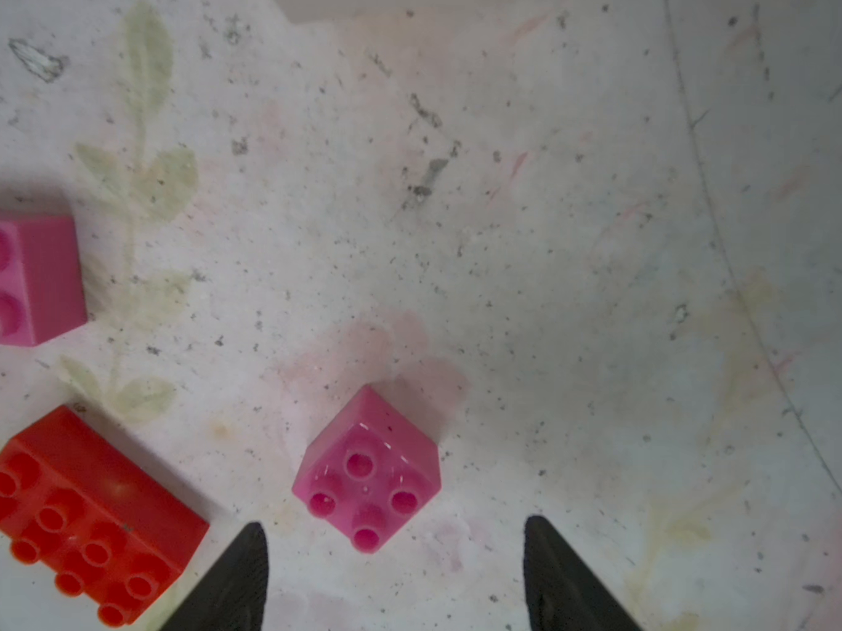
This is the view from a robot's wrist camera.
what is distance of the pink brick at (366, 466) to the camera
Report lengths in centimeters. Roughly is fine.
Estimated at 12 cm.

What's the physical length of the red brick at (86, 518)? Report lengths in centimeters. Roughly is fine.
About 6 cm.

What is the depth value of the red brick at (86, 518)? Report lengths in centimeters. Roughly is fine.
13 cm from the camera.

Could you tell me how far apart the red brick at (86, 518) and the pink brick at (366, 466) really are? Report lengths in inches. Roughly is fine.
About 4 in, straight-line.

